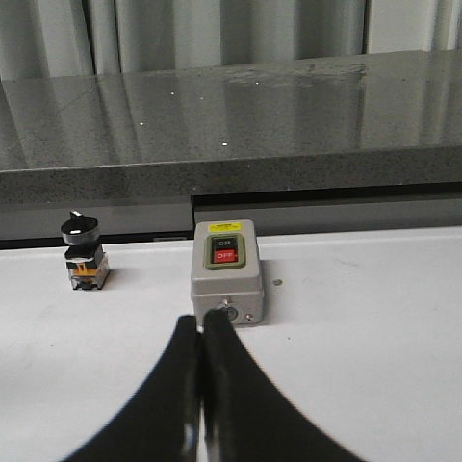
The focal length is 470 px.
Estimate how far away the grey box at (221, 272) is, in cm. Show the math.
Real size ≈ 5.7 cm
Endpoints: (191, 272), (262, 272)
Apparent size = 262 − 191 = 71 px
Depth = focal length × real size / apparent size = 470 × 5.7 / 71 = 37.7 cm
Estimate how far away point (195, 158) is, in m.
0.498
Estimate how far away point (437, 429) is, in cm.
29.3
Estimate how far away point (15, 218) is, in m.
0.538
